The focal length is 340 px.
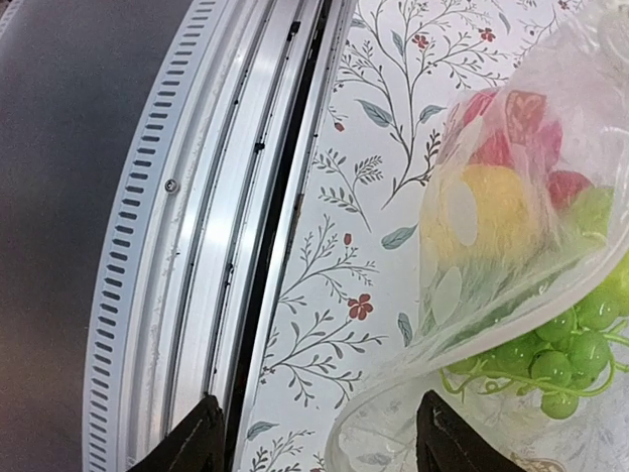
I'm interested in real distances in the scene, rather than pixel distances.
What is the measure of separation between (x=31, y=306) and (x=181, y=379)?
16.9 centimetres

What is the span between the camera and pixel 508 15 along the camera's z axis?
10.81 inches

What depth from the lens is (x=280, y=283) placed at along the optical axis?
24.5 cm

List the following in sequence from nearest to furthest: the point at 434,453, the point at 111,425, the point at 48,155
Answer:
the point at 434,453 < the point at 111,425 < the point at 48,155

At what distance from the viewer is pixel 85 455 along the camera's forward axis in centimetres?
22.1

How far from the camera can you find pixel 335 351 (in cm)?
23.5

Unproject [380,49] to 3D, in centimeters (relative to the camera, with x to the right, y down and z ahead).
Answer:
(5.8, -16.3, 26.7)

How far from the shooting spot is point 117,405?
229mm

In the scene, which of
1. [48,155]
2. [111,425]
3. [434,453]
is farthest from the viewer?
[48,155]

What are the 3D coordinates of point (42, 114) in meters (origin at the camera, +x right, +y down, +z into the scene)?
(-0.286, -0.127, 0.267)

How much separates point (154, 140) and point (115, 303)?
137mm

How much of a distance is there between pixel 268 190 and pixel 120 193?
4.99 inches

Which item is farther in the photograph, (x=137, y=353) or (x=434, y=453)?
(x=137, y=353)

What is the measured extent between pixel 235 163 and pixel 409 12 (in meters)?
0.221

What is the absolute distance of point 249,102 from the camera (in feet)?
0.857

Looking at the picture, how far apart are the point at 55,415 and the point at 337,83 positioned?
0.392 meters

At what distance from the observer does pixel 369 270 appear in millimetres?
242

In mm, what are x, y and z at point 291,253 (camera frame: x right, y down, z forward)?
(-16, 13, 245)

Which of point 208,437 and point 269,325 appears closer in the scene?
point 208,437

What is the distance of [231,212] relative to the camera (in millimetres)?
249

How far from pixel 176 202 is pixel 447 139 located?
0.709 feet

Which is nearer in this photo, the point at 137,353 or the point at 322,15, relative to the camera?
the point at 137,353

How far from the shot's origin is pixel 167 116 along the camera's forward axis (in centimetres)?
26.0
